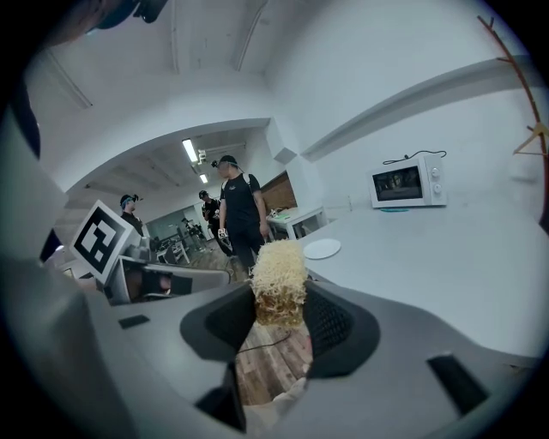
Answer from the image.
Question: Farther one, the spot at pixel (316, 278) or the spot at pixel (180, 158)?
Answer: the spot at pixel (180, 158)

Question: Find which of the spot at pixel (233, 205) and the spot at pixel (197, 172) lies farther from the camera.
Answer: the spot at pixel (197, 172)

Question: In this photo, does the spot at pixel (284, 127) lie less than 1.1 m from the point the shot was taken from?
Answer: no

Question: How far is the spot at pixel (253, 101) from where the picture was taken in metres?
Answer: 1.48 m

Question: Depth estimate for the spot at pixel (199, 202), please. Answer in metres.
Answer: 5.22 m

